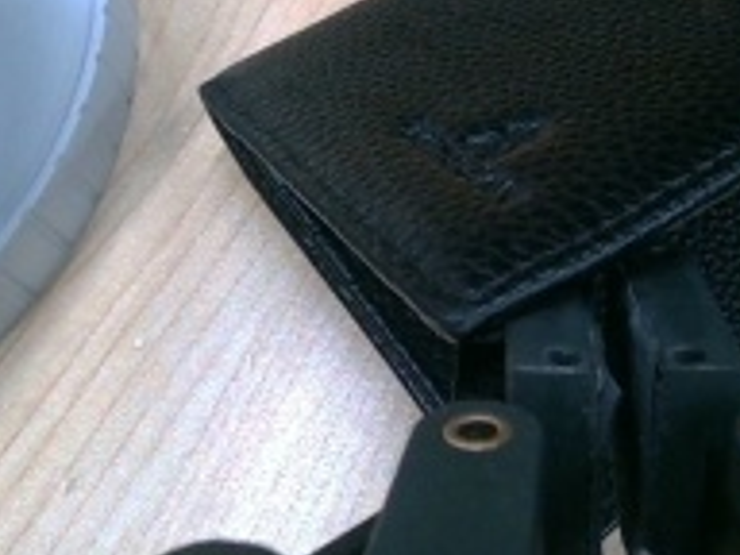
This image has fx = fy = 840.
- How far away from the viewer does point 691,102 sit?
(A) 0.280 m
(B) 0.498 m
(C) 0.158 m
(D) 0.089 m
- D
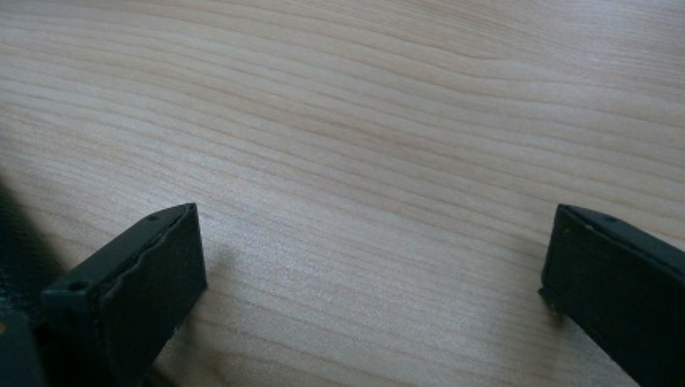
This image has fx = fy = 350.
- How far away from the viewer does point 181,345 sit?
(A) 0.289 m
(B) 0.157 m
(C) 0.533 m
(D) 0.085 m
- D
